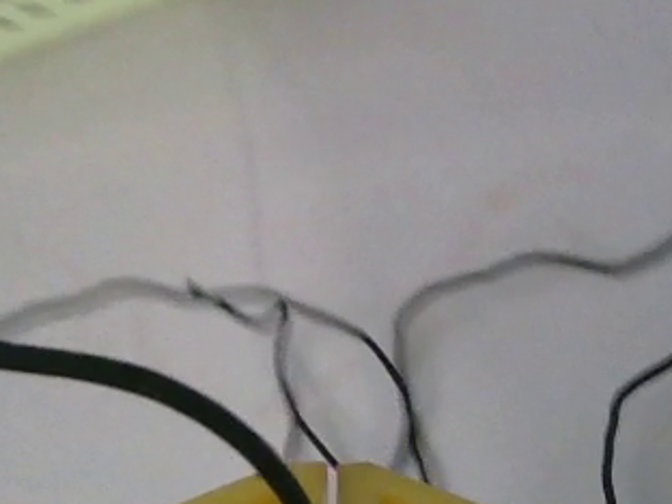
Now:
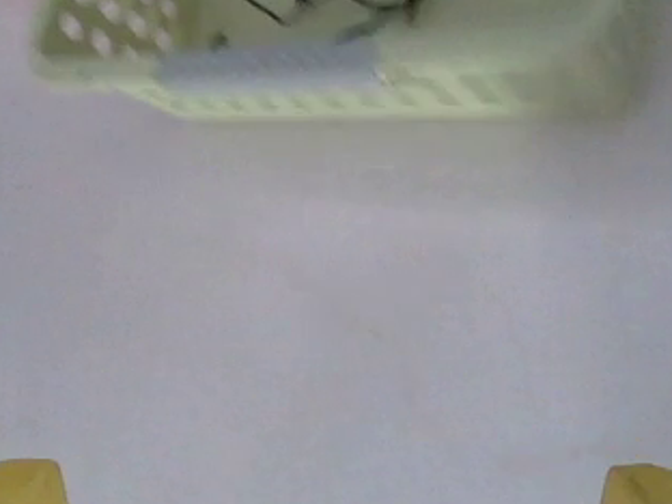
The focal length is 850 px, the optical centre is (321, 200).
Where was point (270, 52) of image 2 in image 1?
out of view
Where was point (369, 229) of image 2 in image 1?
[79, 164]
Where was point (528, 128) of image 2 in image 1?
out of view
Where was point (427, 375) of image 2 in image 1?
[156, 321]
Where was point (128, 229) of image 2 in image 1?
out of view
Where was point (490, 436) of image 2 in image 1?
[228, 377]
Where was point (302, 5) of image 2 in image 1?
out of view
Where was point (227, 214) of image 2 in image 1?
out of view
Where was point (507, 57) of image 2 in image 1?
out of view
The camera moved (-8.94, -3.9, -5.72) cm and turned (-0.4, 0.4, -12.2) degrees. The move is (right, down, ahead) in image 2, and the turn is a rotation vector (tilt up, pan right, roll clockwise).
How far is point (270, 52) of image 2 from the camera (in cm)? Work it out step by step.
In image 1: out of view, so can't triangulate
Estimated depth ≈ 25.3 cm
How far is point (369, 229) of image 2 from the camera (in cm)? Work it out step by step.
In image 1: (79, 164)
Lens distortion: small
With the camera's turn undone = (79, 164) rotated by (0.4, -0.4, 12.2) degrees = (86, 107)
Parallax in x = 86 − 369 = -283 px
Pixels from centre = 86 − 321 = -235 px
Depth = (focal length × move right − pixels from centre × move ahead) ÷ parallax = (850 × (-8.94) − (-235) × (-5.72)) ÷ (-283) = (-7599 − 1344.2) ÷ (-283) = -8943.2 ÷ (-283) = 31.6 cm
